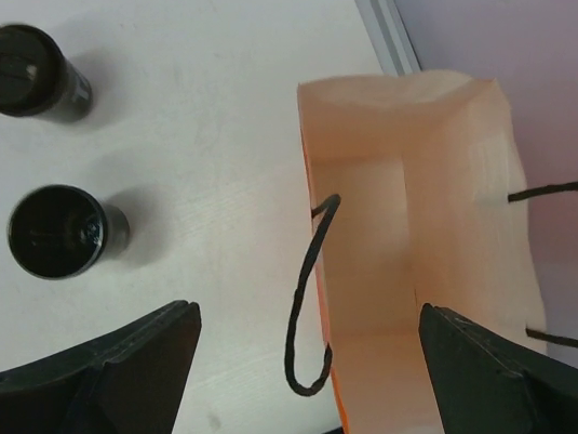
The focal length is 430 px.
If this image loads line by line from the bottom up, which of the lid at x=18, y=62 or the cup appears on screen first?

the cup

To hide the lid, which half of the photo should you cover, the left or right?

left

